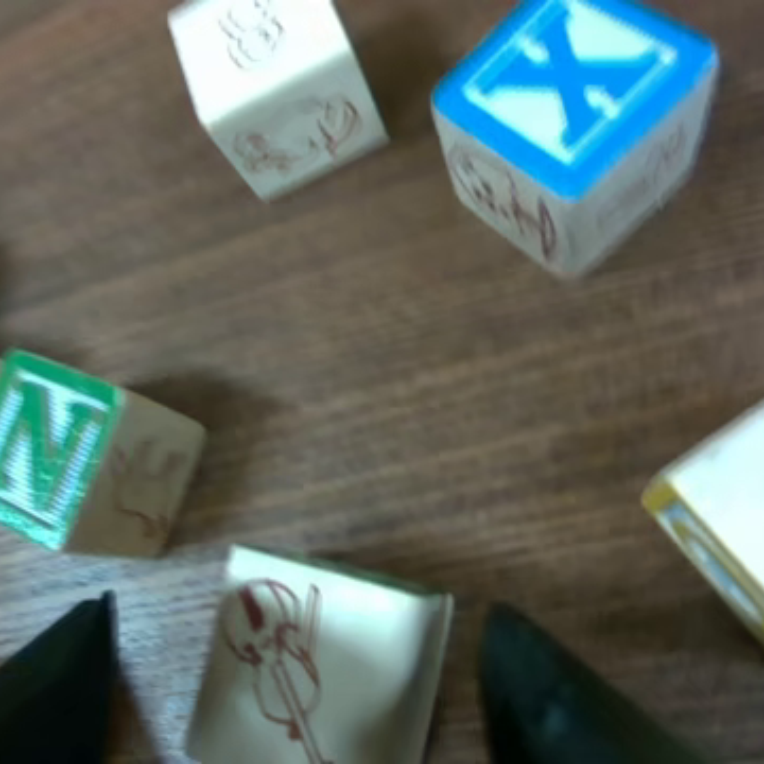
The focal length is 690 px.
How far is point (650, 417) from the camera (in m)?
0.118
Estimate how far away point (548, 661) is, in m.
0.073
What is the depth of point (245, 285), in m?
0.156
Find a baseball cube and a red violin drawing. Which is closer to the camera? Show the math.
Baseball cube: pixel (287, 113), depth ≈ 13.3 cm
Red violin drawing: pixel (268, 622), depth ≈ 9.9 cm
Depths: 9.9 < 13.3
Closer: red violin drawing
